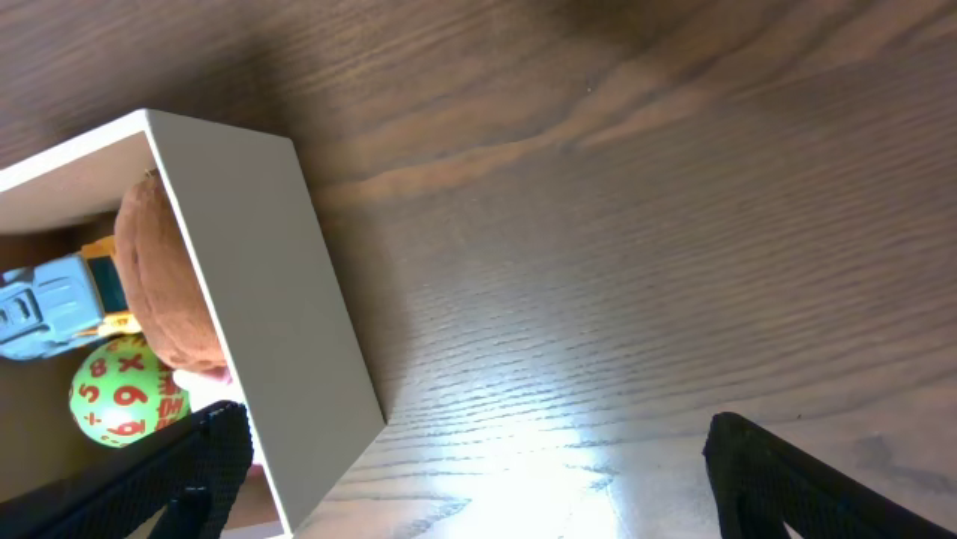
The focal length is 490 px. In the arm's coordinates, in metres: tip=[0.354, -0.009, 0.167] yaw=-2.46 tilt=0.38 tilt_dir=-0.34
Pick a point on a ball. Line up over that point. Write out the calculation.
Ball: at (127, 402)
Going straight down, the gripper lands at: (542, 298)
Offset right in the image ≈ -0.225 m
Offset up in the image ≈ -0.060 m
Image right, in the arm's axes = (cos(yaw), sin(yaw)) = (cos(-2.46), sin(-2.46)) = (-0.777, -0.630)
Image up, in the arm's axes = (-sin(yaw), cos(yaw)) = (0.630, -0.777)
Move = offset right · image right + offset up · image up = -0.225 · (-0.777, -0.630) + (-0.060) · (0.630, -0.777) = (0.137, 0.188) m
Goal = tip + move = (0.354, -0.009) + (0.137, 0.188) = (0.491, 0.179) m
Distance to move = √(0.137² + 0.188²) = 0.233 m
Already lined up (within 0.02 m)? 0.233 ≥ 0.02, so no
